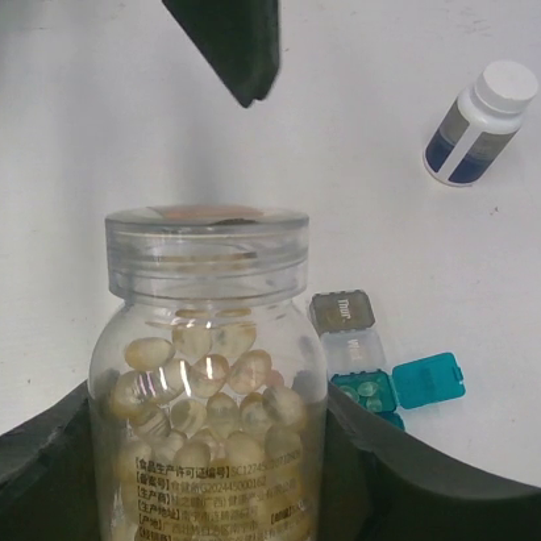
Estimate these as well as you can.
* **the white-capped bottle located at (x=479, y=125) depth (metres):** 0.37
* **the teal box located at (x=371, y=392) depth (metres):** 0.32
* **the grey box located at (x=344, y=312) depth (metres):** 0.34
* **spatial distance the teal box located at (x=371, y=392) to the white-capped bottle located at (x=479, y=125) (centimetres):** 21
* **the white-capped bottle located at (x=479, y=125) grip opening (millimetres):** 49
